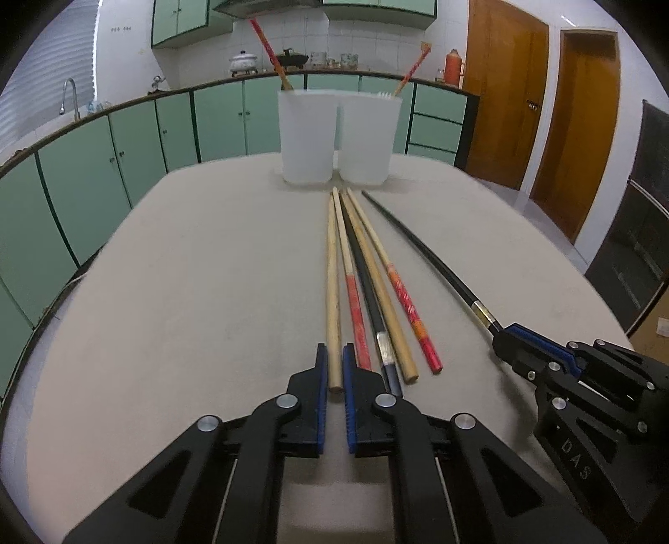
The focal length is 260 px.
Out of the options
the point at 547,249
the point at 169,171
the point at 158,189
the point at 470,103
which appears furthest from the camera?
the point at 169,171

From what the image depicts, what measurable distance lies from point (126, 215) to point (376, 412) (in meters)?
1.66

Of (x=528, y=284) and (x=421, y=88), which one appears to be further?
(x=421, y=88)

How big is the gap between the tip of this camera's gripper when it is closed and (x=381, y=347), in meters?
0.03

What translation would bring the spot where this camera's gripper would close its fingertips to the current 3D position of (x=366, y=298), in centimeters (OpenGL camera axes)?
(2.2, 2.5, -4.0)

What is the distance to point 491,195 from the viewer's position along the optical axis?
348mm

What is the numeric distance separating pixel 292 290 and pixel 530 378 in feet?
0.52

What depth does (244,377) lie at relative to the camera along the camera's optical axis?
127mm

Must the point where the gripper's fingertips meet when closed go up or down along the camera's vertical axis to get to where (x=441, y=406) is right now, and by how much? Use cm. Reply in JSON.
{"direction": "down", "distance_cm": 3.1}

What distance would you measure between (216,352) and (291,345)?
0.150ft

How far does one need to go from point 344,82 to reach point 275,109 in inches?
20.52

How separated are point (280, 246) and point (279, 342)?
0.311 ft

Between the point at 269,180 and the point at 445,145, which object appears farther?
the point at 445,145

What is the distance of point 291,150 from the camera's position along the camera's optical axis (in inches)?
10.98

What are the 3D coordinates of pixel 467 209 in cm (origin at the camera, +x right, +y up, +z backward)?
(17.5, 9.9, -29.4)

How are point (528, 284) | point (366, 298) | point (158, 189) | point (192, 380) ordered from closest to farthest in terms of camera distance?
1. point (192, 380)
2. point (366, 298)
3. point (528, 284)
4. point (158, 189)

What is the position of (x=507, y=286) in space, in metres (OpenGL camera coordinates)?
(0.153, -0.002, -0.189)

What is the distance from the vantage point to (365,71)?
4.020 feet

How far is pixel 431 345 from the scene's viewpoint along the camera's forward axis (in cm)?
14.2

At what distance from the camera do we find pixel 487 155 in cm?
188.0

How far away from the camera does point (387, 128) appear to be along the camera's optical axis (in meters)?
0.27

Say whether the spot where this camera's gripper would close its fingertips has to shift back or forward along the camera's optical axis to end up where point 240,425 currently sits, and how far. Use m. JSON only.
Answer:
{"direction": "back", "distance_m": 0.061}

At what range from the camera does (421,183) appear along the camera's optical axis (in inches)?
13.45

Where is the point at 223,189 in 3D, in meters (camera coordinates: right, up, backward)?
(-0.146, 0.126, -0.302)

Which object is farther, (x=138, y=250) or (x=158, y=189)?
(x=158, y=189)

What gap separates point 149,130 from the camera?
42.78 inches

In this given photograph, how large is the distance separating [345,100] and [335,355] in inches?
10.43
